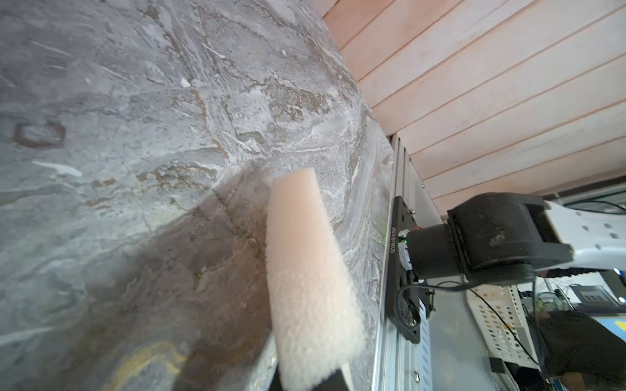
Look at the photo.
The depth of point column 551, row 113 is 16.3 inches.
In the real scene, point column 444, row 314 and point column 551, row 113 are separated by 16.1 inches, point to point.
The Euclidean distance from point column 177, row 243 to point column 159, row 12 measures 5.4 inches.
